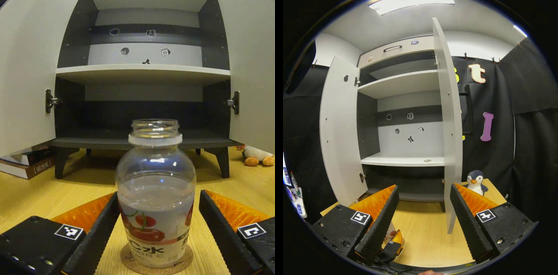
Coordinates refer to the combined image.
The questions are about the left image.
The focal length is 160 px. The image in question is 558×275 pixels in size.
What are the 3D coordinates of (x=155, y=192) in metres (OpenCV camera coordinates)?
(0.011, 0.043, 0.104)

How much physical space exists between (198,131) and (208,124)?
0.198 feet

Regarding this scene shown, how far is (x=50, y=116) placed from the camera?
0.347 m

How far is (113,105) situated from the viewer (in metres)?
0.599

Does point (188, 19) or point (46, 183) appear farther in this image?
point (188, 19)

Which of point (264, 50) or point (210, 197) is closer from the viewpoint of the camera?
point (210, 197)

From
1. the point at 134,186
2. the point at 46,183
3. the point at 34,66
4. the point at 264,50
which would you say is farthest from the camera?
the point at 46,183

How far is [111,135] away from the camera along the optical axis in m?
0.470

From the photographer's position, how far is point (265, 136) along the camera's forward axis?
22.9cm

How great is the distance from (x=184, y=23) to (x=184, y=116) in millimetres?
472

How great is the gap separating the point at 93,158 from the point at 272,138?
0.557 meters

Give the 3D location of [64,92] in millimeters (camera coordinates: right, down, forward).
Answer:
(-210, -134, 405)

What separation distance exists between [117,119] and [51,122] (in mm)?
301

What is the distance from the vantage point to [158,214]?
101mm

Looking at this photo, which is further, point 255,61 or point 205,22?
point 205,22

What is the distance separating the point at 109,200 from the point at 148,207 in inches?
1.74

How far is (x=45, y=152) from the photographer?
0.484m

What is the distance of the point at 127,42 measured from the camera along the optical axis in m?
0.555

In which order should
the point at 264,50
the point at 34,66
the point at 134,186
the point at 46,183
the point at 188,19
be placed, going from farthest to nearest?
the point at 188,19 → the point at 46,183 → the point at 34,66 → the point at 264,50 → the point at 134,186

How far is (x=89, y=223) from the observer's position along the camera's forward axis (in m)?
0.095

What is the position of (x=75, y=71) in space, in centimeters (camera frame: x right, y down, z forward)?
(-15.4, -16.9, 33.4)

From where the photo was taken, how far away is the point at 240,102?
12.10 inches

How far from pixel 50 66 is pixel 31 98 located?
10.8cm
